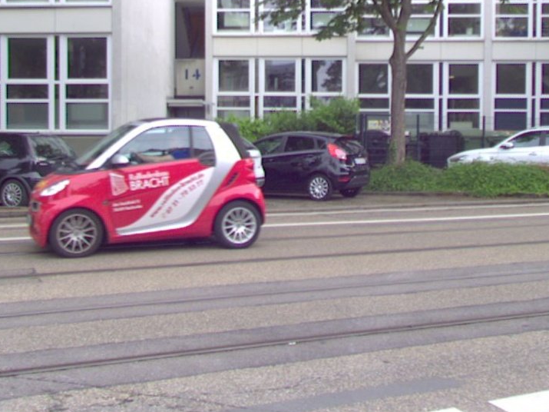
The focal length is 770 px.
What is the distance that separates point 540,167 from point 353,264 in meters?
10.8

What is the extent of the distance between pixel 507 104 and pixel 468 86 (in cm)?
350

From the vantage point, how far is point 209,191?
8852 millimetres

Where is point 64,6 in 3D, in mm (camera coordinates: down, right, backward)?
(-5753, -6231, -22394)

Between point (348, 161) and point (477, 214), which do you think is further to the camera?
point (348, 161)

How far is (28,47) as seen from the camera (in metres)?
26.1

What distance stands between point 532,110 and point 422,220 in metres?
19.7

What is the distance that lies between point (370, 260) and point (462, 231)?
2.94m

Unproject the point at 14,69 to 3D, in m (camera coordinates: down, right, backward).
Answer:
(-4.91, -9.61, -28.07)

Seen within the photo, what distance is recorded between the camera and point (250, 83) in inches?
1151

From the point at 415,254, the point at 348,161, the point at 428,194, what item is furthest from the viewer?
the point at 428,194

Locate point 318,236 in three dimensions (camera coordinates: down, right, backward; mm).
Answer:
(351, 531, -9381)

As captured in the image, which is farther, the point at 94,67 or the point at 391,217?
the point at 94,67

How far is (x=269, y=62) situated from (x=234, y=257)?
2134 cm

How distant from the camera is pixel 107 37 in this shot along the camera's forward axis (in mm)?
22408

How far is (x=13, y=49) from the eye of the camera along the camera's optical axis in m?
26.6

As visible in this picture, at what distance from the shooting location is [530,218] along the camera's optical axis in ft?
42.8

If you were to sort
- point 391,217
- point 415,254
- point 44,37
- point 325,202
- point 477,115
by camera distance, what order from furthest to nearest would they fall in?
point 477,115 → point 44,37 → point 391,217 → point 325,202 → point 415,254

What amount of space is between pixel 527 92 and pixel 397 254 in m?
23.6

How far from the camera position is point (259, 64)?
29103mm

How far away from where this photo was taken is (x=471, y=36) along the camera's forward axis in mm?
30422

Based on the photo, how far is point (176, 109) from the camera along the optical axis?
96.7 feet

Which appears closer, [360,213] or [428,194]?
[360,213]
